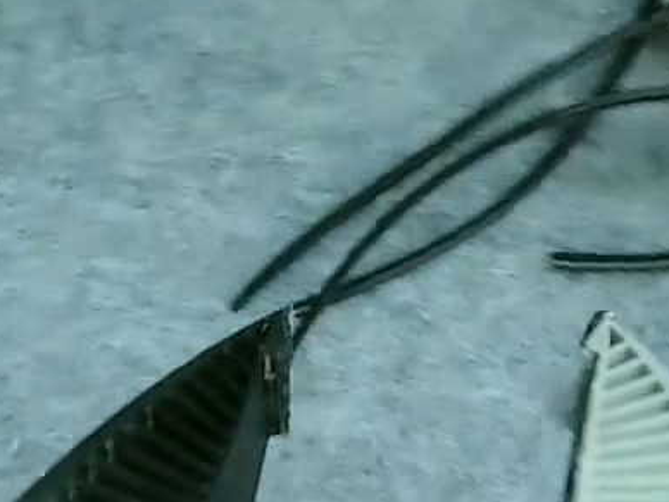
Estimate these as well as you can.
Operator: is point <199, 263> further away than 13cm from cam
Robot: yes
Operator: is point <107, 492> further away than 15cm from cam
Robot: no
Operator: is point <128, 306> further away than 12cm from cam
Robot: yes
Operator: is point <425, 61> further away than 28cm from cam
Robot: no
Operator: is point <497, 332> further away than 44cm from cam
Robot: no
Operator: is point <300, 482> further away than 40cm from cam
Robot: no
Operator: Would you say point <231, 352> sits under 20cm away from the camera?
Robot: yes
Operator: What is the Euclidean distance between point <128, 306> and point <107, 492>? Give it in centimeters.
Robot: Just about 11.6cm.
